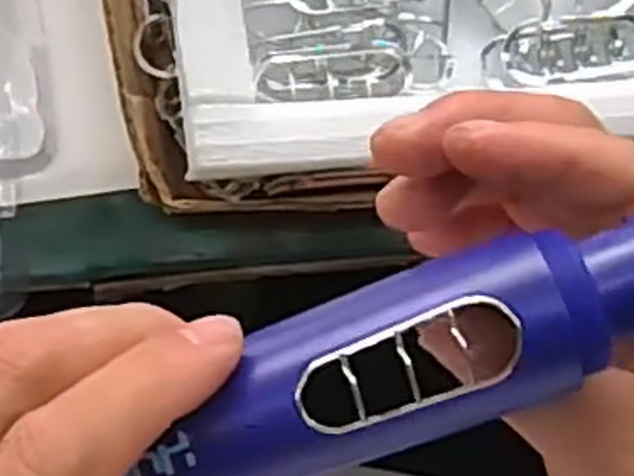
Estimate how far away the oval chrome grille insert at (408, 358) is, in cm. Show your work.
Edge pixels: (296, 411), (520, 328)
Real size ≈ 5.2 cm
Apparent size = √((520 − 296)² + (411 − 328)²) = 239 px
Focal length ≈ 990 px
Depth = focal length × real size ÷ apparent size = 990 × 5.2 ÷ 239 = 21.5 cm
